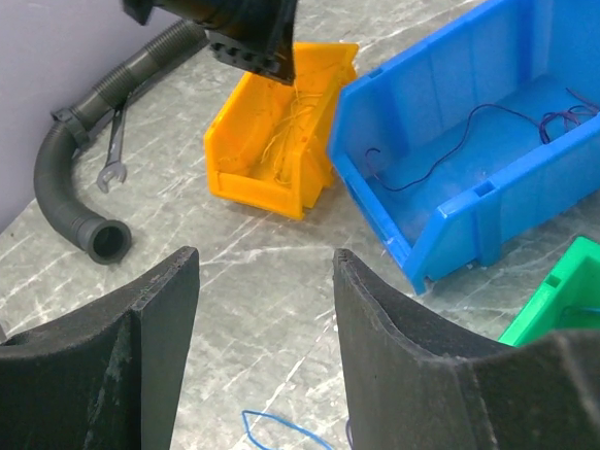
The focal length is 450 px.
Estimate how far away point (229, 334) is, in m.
0.423
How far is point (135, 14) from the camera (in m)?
0.311
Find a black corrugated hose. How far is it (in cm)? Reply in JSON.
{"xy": [98, 234], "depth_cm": 50.9}
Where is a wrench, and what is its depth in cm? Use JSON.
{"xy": [113, 171], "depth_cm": 62.7}
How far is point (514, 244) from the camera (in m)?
0.362
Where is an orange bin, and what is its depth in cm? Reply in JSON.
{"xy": [265, 140], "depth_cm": 53.2}
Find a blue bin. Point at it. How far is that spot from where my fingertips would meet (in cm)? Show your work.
Where the fingertips would meet: at (264, 257), depth ≈ 14.9 cm
Blue bin: at (566, 35), depth ≈ 37.6 cm
Forward = object depth - fingertip depth = 37.6 - 14.9 = 22.7 cm
Right of the fingertips ≈ 24.8 cm
Down from the fingertips ≈ -15.9 cm
Straight-line distance = √(forward² + right² + down²) = √(22.7² + 24.8² + (-15.9)²) = 37.2 cm
